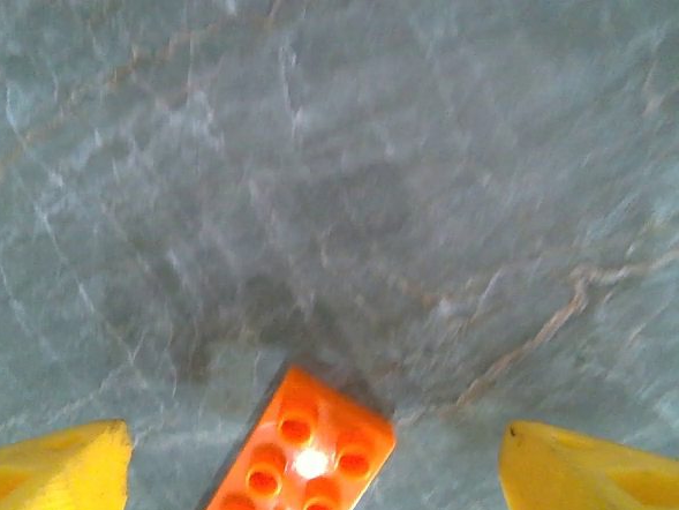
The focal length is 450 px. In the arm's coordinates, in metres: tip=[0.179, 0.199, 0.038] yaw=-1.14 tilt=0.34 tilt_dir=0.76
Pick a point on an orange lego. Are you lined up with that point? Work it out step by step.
Orange lego: pixel (299, 473)
Spot straight below the gripper: (323, 410)
Error right in the image ≈ -0.005 m
Error up in the image ≈ -0.016 m
Image right, in the arm's axes = (cos(yaw), sin(yaw)) = (cos(-1.14), sin(-1.14)) = (0.418, -0.909)
Image up, in the arm's axes = (-sin(yaw), cos(yaw)) = (0.909, 0.418)
Move = error right × image right + error up × image up = -0.005 × (0.418, -0.909) + (-0.016) × (0.909, 0.418) = (-0.017, -0.002) m
New position = tip + move = (0.179, 0.199) + (-0.017, -0.002) = (0.162, 0.197) m
Length of the move = √((-0.017)² + (-0.002)²) = 0.017 m
Lined up (within 0.02 m)? 0.017 < 0.02, so yes
